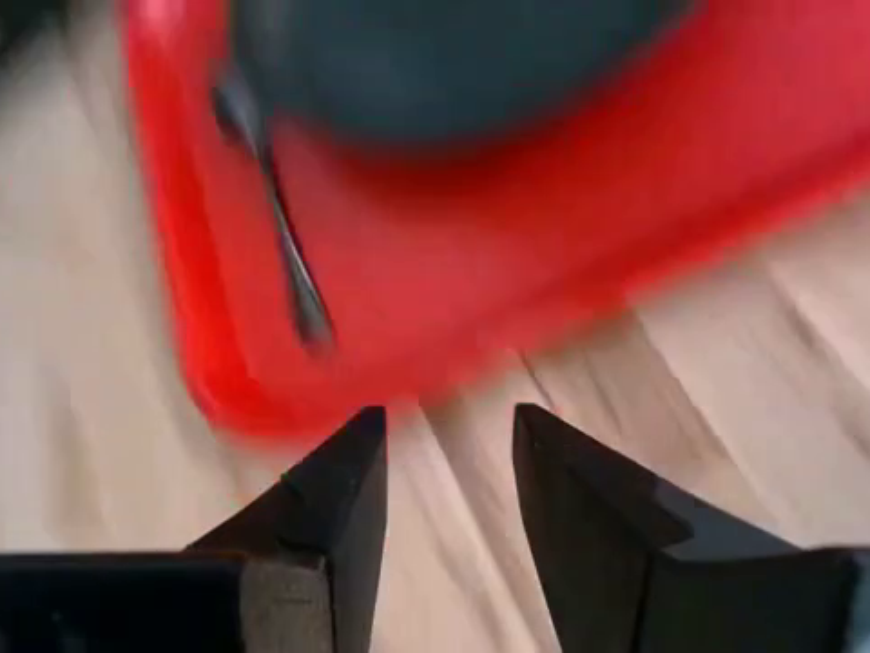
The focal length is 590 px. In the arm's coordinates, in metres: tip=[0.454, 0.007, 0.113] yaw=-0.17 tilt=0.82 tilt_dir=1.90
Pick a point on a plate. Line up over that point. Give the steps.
Plate: pixel (443, 53)
Where the gripper would land: (577, 478)
Gap right in the image ≈ -0.037 m
Gap up in the image ≈ 0.183 m
Image right, in the arm's axes = (cos(yaw), sin(yaw)) = (cos(-0.17), sin(-0.17)) = (0.986, -0.169)
Image up, in the arm's axes = (-sin(yaw), cos(yaw)) = (0.169, 0.986)
Move = gap right × image right + gap up × image up = -0.037 × (0.986, -0.169) + 0.183 × (0.169, 0.986) = (-0.006, 0.187) m
Target = tip + move = (0.454, 0.007) + (-0.006, 0.187) = (0.448, 0.194) m
Length of the move = √((-0.006)² + 0.187²) = 0.187 m
Lined up before the move (within 0.02 m)? 0.187 ≥ 0.02, so no
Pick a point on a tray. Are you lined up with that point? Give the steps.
Tray: pixel (537, 254)
Where the gripper would land: (577, 478)
Gap right in the image ≈ -0.006 m
Gap up in the image ≈ 0.085 m
Image right, in the arm's axes = (cos(yaw), sin(yaw)) = (cos(-0.17), sin(-0.17)) = (0.986, -0.169)
Image up, in the arm's axes = (-sin(yaw), cos(yaw)) = (0.169, 0.986)
Move = gap right × image right + gap up × image up = -0.006 × (0.986, -0.169) + 0.085 × (0.169, 0.986) = (0.008, 0.085) m
Target = tip + move = (0.454, 0.007) + (0.008, 0.085) = (0.462, 0.092) m
Length of the move = √(0.008² + 0.085²) = 0.085 m
Lined up (within 0.02 m)? 0.085 ≥ 0.02, so no
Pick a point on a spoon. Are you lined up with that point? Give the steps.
Spoon: pixel (285, 229)
Where the gripper would land: (577, 478)
Gap right in the image ≈ -0.124 m
Gap up in the image ≈ 0.121 m
Image right, in the arm's axes = (cos(yaw), sin(yaw)) = (cos(-0.17), sin(-0.17)) = (0.986, -0.169)
Image up, in the arm's axes = (-sin(yaw), cos(yaw)) = (0.169, 0.986)
Move = gap right × image right + gap up × image up = -0.124 × (0.986, -0.169) + 0.121 × (0.169, 0.986) = (-0.102, 0.140) m
Target = tip + move = (0.454, 0.007) + (-0.102, 0.140) = (0.352, 0.147) m
Length of the move = √((-0.102)² + 0.140²) = 0.173 m
Lined up (within 0.02 m)? 0.173 ≥ 0.02, so no
